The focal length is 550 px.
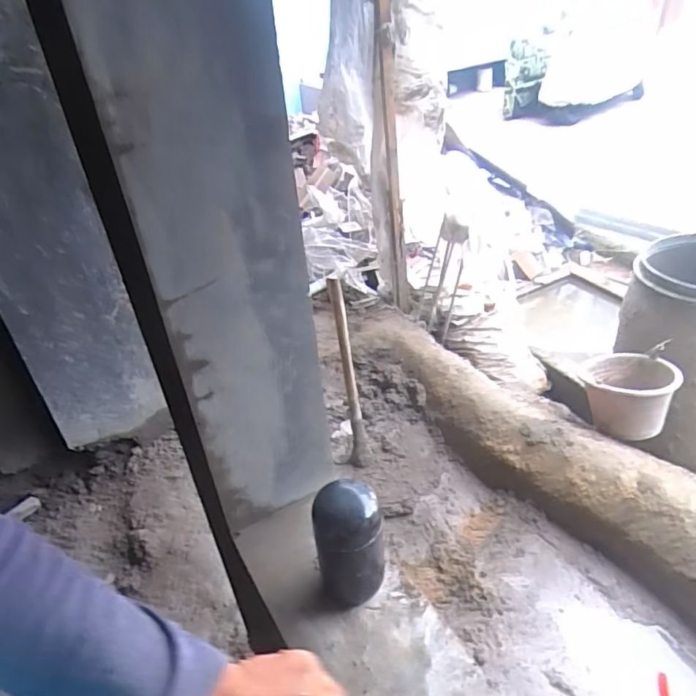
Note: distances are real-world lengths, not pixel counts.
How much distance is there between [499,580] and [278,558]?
3.589 ft

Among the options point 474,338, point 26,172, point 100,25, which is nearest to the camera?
point 100,25

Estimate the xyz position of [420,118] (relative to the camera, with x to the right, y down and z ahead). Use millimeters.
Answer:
(279, -880, 2096)

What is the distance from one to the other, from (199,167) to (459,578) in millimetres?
1389

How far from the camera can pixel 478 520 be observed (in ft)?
5.40

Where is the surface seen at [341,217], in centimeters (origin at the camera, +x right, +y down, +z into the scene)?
(-3.0, -62.3, 261.6)

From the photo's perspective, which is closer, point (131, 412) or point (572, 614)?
point (572, 614)

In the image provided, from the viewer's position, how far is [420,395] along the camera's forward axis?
1.97 meters

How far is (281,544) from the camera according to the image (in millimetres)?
619

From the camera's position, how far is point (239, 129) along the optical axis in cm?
42.1

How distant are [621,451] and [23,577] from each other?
1.58 m

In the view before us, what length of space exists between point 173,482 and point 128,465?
22.6 cm

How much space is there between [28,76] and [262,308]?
1052mm

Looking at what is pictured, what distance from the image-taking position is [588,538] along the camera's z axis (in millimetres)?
1540

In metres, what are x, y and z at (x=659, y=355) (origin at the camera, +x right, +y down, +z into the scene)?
(0.931, 0.023, 1.634)

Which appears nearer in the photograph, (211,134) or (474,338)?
(211,134)

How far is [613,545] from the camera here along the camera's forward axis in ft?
4.87

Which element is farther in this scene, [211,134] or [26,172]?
[26,172]

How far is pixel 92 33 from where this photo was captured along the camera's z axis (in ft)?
1.12

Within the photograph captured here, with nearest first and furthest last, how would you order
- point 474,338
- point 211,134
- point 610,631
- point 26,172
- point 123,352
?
point 211,134, point 26,172, point 610,631, point 123,352, point 474,338

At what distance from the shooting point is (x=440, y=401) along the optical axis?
6.265ft

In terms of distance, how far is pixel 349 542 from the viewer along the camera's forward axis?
49.3cm

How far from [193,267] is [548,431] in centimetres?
140.6
